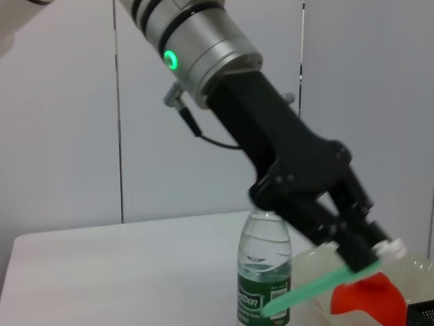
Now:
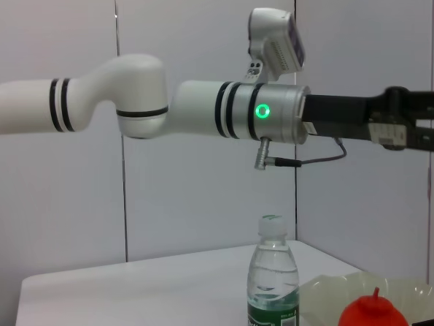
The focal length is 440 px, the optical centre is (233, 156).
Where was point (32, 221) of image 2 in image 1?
[24, 179]
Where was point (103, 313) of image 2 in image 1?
[93, 275]
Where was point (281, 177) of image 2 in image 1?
hidden
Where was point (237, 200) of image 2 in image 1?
[236, 165]
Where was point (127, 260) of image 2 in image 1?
[122, 220]
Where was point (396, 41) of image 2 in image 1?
[412, 0]
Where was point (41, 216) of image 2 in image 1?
[34, 174]
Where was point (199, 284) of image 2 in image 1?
[193, 249]
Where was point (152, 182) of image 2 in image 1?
[149, 143]
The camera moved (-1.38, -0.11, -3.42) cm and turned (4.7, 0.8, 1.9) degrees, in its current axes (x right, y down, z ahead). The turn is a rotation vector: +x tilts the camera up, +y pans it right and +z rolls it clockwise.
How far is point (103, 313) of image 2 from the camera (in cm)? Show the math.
In image 1: (93, 275)
Lens distortion: small
Corrected for the turn = (93, 275) rotated by (-4.7, -0.8, -1.9) degrees = (87, 320)
Disparity in x = 87 - 103 = -16 px
Pixels from centre = 87 - 233 = -146 px
Depth = (focal length × move right - pixels from centre × move ahead) / disparity = (440 × (-1.38) - (-146) × (-3.42)) / (-16) = (-607.2 - 499.32) / (-16) = -1106.52 / (-16) = 69.2 cm
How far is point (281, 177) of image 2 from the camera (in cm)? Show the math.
In image 1: hidden, so can't triangulate
Estimated depth ≈ 105.1 cm
